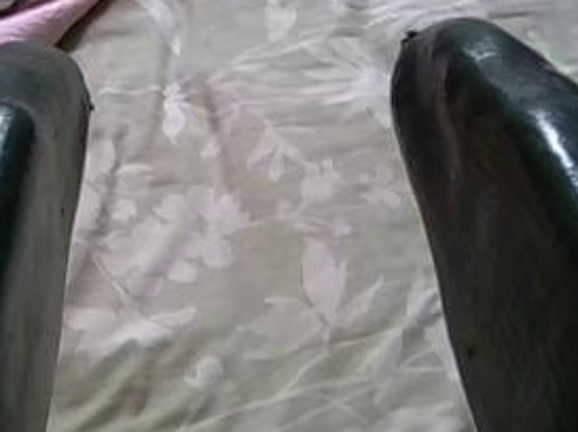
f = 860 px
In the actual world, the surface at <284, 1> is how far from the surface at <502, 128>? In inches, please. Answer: roughly 22 in
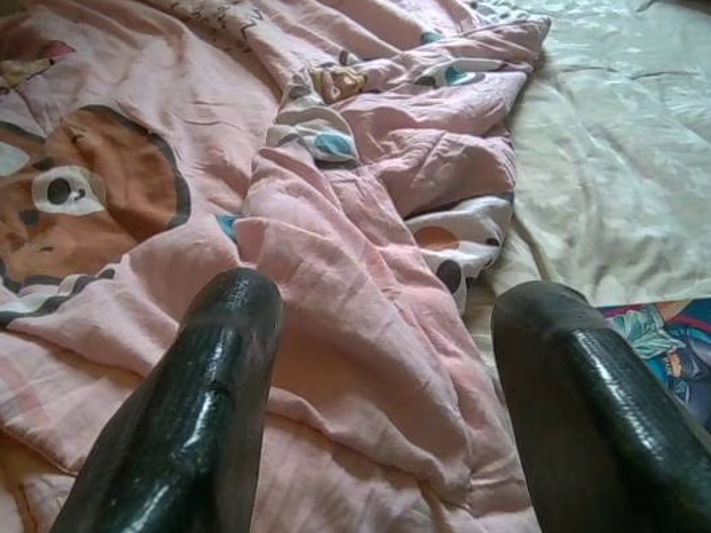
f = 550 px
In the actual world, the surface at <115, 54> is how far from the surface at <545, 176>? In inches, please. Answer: roughly 17 in
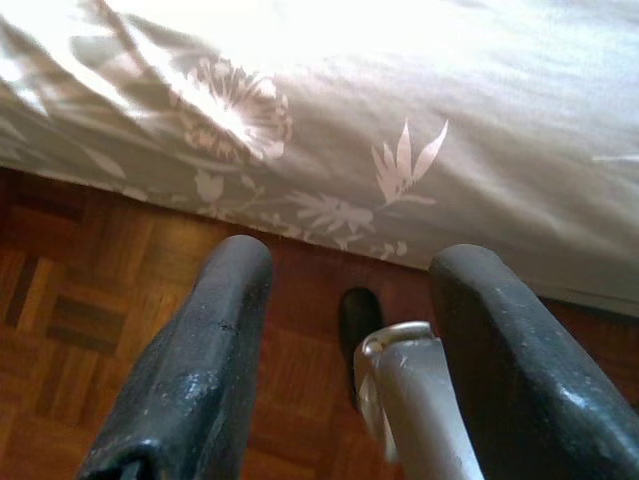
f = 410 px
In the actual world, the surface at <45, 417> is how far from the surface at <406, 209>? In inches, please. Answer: roughly 30 in
